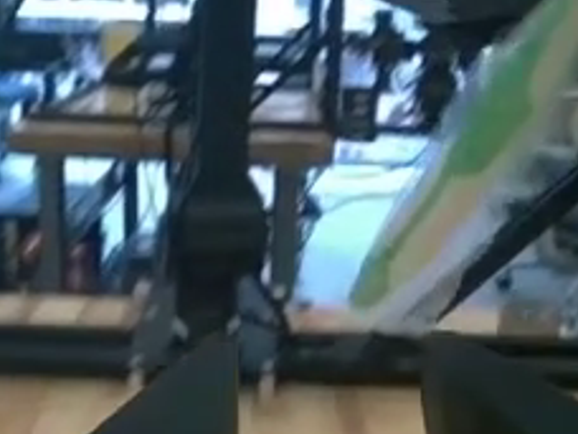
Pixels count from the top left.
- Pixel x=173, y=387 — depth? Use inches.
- ~3.4 inches.
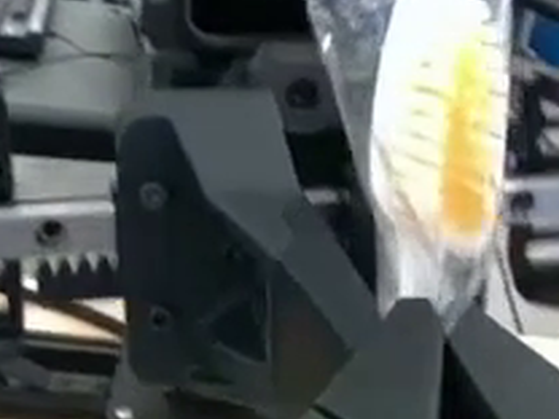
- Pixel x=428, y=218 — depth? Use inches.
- ~4.2 inches.
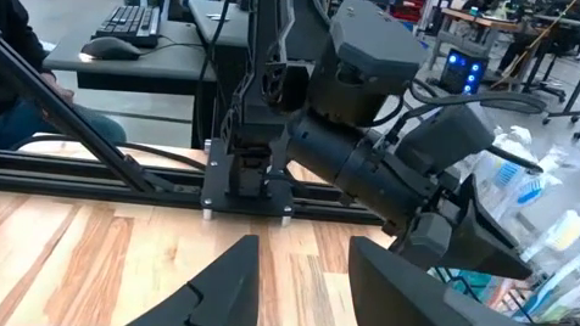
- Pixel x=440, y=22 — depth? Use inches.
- ~193.8 inches.
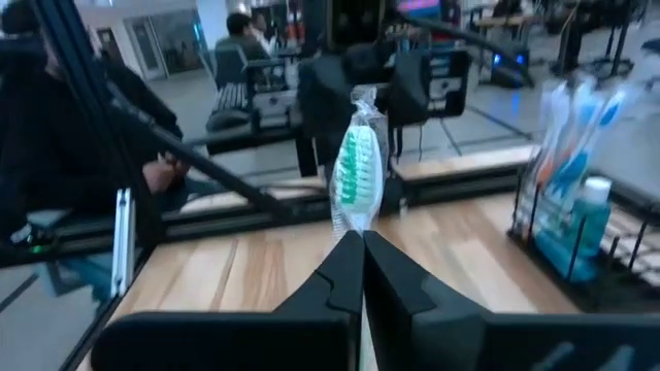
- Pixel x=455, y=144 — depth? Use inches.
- ~116.7 inches.
